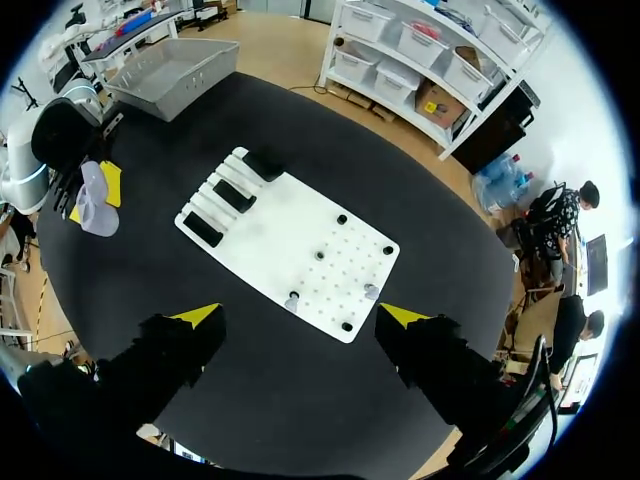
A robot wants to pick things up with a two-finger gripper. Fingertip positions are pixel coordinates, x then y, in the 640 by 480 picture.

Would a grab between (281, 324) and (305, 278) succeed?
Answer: Yes

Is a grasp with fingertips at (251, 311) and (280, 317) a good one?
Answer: No

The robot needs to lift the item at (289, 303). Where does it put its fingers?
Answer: [[276, 298], [305, 304]]

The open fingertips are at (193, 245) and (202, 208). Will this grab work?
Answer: Yes

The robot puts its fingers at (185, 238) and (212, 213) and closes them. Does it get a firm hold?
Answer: Yes

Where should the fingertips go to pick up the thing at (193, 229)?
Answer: [[197, 245], [215, 219]]

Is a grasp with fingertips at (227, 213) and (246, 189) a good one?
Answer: Yes

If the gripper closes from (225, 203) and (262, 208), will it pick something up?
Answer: No

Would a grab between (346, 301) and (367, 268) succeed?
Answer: No

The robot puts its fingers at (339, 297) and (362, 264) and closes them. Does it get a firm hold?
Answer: No

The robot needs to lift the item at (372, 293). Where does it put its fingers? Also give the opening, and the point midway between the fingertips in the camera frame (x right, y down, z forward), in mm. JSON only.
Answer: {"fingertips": [[358, 284], [375, 301]], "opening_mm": 34, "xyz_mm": [77, 78, 261]}

